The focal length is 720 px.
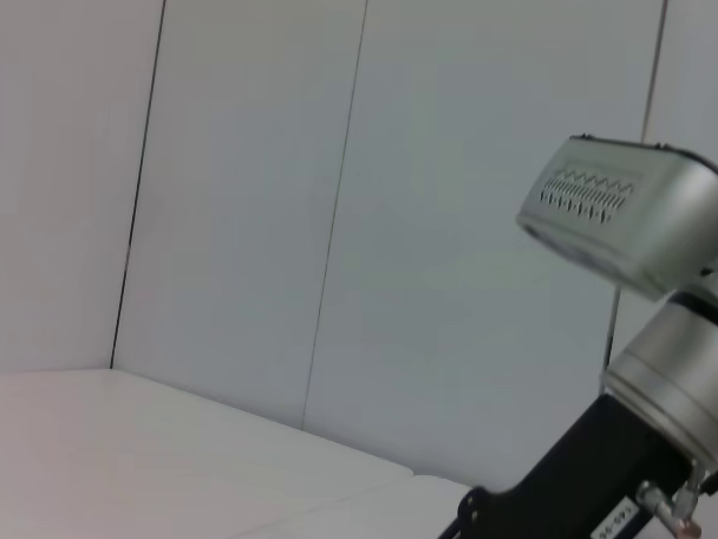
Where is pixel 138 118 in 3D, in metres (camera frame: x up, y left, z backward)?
(0.243, 0.354, -1.165)

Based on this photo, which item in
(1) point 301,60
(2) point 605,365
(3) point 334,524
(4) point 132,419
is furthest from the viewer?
(1) point 301,60

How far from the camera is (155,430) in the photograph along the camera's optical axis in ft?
2.837

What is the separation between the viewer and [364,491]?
0.769 meters

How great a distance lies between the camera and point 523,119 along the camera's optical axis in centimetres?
86.6

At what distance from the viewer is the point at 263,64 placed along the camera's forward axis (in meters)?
1.074

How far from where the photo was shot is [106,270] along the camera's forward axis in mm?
1147

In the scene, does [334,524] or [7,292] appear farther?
[7,292]

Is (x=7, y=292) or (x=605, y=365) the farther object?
(x=7, y=292)

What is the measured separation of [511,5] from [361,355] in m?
0.476

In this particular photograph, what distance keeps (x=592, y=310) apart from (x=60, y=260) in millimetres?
756

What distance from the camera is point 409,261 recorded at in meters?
0.928

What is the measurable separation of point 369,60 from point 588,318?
0.451 metres

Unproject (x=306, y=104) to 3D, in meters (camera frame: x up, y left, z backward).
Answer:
(0.235, 0.075, -1.030)

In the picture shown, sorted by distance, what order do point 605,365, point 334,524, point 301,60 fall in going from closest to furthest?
point 334,524 < point 605,365 < point 301,60

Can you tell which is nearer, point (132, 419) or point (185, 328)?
point (132, 419)

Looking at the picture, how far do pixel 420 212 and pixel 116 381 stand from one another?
0.531 m

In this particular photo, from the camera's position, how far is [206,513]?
63.4cm

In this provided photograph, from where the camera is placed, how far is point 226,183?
109.3 cm

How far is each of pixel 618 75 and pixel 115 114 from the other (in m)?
0.738

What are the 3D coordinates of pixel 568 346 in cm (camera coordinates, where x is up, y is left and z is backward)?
(-8.8, -23.7, -81.9)

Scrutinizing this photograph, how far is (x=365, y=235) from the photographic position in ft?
3.167

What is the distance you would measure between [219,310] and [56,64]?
42.0 centimetres
